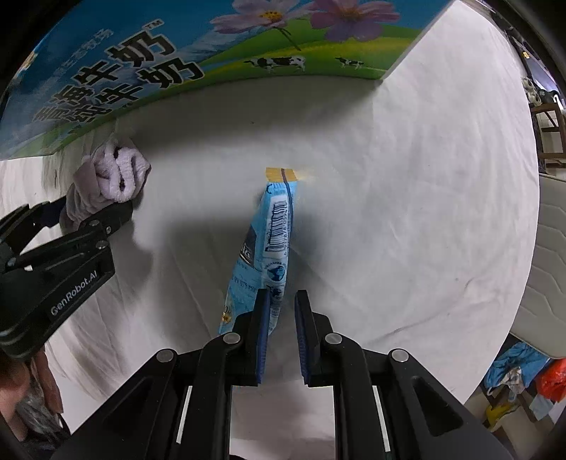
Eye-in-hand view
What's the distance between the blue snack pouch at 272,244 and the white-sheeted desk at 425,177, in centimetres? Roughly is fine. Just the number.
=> 11
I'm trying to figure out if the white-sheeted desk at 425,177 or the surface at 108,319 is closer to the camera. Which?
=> white-sheeted desk at 425,177
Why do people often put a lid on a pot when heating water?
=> A lid keeps the heat in, so the water boils sooner.
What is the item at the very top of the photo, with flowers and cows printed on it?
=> A printed cardboard box
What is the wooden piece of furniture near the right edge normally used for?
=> Sitting on
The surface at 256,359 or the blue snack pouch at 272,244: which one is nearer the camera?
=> surface at 256,359
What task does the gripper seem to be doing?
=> It seems to be reaching to pick up a small blue and white packet from the table.
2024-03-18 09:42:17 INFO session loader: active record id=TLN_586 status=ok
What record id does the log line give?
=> TLN_586
